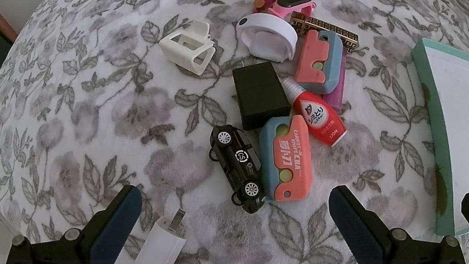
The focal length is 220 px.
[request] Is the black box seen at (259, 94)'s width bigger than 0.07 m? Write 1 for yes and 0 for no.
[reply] 0
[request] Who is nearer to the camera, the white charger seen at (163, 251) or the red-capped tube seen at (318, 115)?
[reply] white charger
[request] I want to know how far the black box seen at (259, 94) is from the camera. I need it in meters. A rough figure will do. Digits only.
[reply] 0.19
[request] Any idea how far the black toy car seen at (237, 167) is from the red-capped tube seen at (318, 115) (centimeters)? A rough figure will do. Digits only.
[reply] 8
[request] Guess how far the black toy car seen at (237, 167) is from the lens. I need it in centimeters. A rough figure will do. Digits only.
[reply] 17
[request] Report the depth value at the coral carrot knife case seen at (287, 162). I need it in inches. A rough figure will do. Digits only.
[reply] 7
